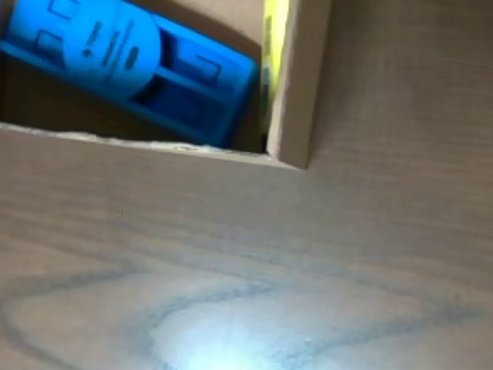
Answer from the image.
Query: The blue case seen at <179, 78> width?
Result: Roughly 4.9 cm.
